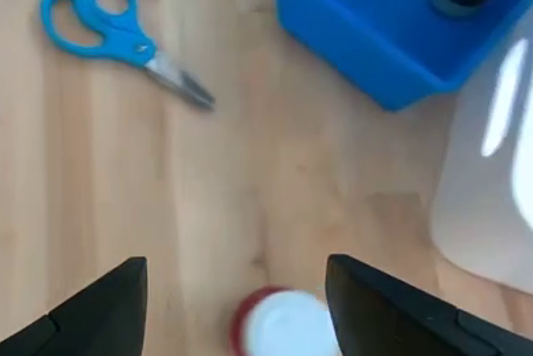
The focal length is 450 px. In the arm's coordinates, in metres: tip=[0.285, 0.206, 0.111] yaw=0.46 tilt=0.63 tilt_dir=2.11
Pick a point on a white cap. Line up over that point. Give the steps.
White cap: at (291, 341)
Where the gripper would land: (238, 304)
Offset right in the picture ≈ 0.014 m
Offset up in the picture ≈ -0.015 m
Picture right, in the arm's axes = (cos(yaw), sin(yaw)) = (cos(0.46), sin(0.46)) = (0.896, 0.444)
Picture up, in the arm's axes = (-sin(yaw), cos(yaw)) = (-0.444, 0.896)
Move = offset right · picture right + offset up · picture up = 0.014 · (0.896, 0.444) + (-0.015) · (-0.444, 0.896) = (0.019, -0.007) m
Target = tip + move = (0.285, 0.206) + (0.019, -0.007) = (0.304, 0.199) m
Length of the move = √(0.019² + (-0.007)²) = 0.02025 m
Lined up before moving (within 0.02 m)? 0.02025 ≥ 0.02, so no
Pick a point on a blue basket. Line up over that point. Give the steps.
Blue basket: at (348, 14)
Where the gripper would land: (238, 304)
Offset right in the picture ≈ 0.052 m
Offset up in the picture ≈ 0.130 m
Picture right, in the arm's axes = (cos(yaw), sin(yaw)) = (cos(0.46), sin(0.46)) = (0.896, 0.444)
Picture up, in the arm's axes = (-sin(yaw), cos(yaw)) = (-0.444, 0.896)
Move = offset right · picture right + offset up · picture up = 0.052 · (0.896, 0.444) + 0.130 · (-0.444, 0.896) = (-0.011, 0.140) m
Target = tip + move = (0.285, 0.206) + (-0.011, 0.140) = (0.274, 0.346) m
Length of the move = √((-0.011)² + 0.140²) = 0.140 m
Lined up before moving (within 0.02 m)? 0.140 ≥ 0.02, so no
